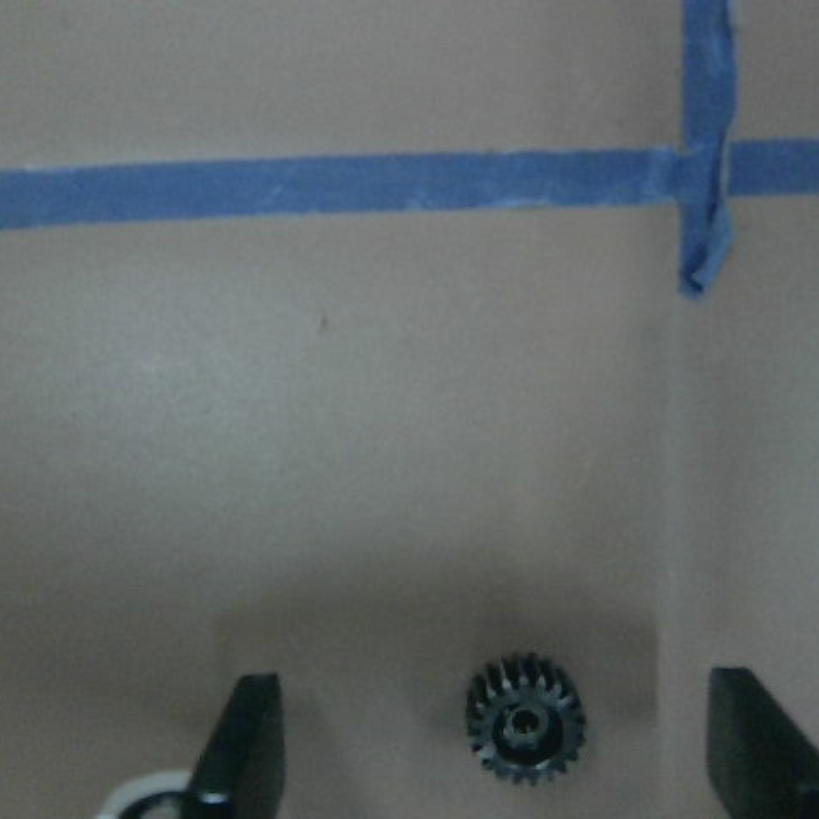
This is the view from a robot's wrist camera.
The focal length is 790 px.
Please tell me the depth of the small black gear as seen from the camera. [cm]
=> 15.2
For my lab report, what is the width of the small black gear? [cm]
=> 2.1
